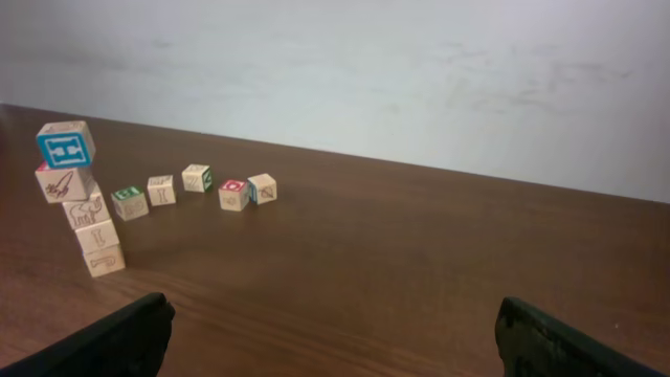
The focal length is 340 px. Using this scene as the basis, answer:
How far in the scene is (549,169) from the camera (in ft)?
1.853

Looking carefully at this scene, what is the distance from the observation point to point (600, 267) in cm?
39.1

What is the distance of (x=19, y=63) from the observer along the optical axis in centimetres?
77.4

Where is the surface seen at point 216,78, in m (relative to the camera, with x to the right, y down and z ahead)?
(-0.224, -0.211, 0.655)

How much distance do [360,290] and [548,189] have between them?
413 mm

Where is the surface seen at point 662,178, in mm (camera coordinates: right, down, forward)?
(514, -14, 525)

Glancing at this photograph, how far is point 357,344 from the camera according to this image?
11.32 inches

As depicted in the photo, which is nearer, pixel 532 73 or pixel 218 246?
pixel 218 246

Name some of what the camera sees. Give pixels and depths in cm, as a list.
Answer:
- blue-faced cube [64, 143]: 27.7 cm

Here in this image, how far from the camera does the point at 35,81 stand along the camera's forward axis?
30.88 inches

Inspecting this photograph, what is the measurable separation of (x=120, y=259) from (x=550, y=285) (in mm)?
453

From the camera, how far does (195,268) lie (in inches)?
14.14

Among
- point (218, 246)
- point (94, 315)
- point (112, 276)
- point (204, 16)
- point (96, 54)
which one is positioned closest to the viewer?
point (94, 315)

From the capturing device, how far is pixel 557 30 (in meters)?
0.477

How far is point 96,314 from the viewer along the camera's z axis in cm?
30.2

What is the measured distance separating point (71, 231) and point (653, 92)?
79.7cm

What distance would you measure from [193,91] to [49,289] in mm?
462
